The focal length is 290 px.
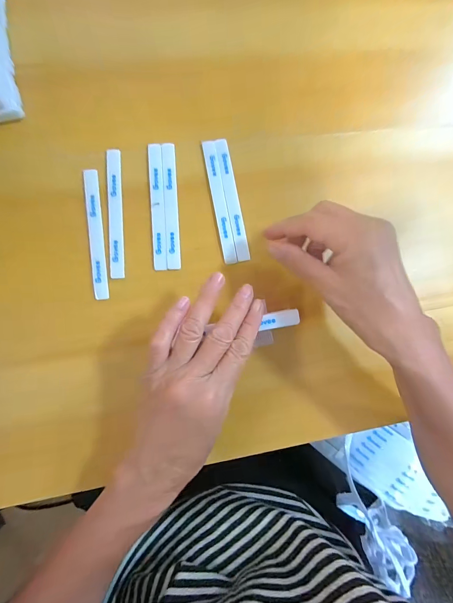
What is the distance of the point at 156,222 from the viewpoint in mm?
269

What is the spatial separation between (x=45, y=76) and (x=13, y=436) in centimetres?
53.1

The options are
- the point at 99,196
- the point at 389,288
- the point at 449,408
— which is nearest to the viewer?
the point at 389,288

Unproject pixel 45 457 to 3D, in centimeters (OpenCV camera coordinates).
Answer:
(-24.5, 21.0, 38.7)

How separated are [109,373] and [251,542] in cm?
21.8

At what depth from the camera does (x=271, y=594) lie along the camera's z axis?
9.04 inches

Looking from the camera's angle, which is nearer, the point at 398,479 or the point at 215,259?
the point at 215,259

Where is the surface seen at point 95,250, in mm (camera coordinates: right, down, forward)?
(-120, -47, 262)

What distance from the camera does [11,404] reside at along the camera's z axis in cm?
36.3

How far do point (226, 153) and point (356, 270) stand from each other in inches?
6.79

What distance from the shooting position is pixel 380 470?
0.39 metres

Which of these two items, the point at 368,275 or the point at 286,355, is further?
the point at 286,355

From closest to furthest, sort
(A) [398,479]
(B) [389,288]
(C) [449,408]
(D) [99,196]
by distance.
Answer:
1. (B) [389,288]
2. (C) [449,408]
3. (D) [99,196]
4. (A) [398,479]

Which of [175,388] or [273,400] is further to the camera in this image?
[273,400]

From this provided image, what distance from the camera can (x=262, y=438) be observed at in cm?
26.8

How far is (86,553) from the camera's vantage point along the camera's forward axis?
22.3cm

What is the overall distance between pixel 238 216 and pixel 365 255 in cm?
12.7

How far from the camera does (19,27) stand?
1.368ft

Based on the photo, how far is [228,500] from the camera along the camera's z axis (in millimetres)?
315

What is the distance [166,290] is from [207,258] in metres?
0.05

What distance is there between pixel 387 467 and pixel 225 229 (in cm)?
37.9

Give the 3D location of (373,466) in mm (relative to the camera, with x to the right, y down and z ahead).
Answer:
(200, 223, 388)

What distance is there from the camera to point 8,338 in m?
0.36
